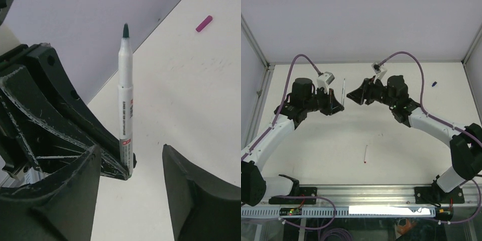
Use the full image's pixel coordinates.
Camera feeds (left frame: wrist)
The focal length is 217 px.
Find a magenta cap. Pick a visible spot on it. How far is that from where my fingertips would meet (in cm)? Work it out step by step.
Where the fingertips would meet: at (132, 148), depth: about 14.9 cm
Magenta cap: at (203, 23), depth: about 49.3 cm
Ahead = object depth - fingertip depth = 49.3 - 14.9 = 34.4 cm
Right of the fingertips: about 16.0 cm
Down from the fingertips: about -24.3 cm
Distance = sqrt(ahead^2 + right^2 + down^2) = sqrt(34.4^2 + 16.0^2 + (-24.3)^2) = 45.1 cm
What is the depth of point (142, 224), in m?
0.375
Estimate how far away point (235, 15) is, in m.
0.455
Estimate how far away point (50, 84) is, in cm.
16.3
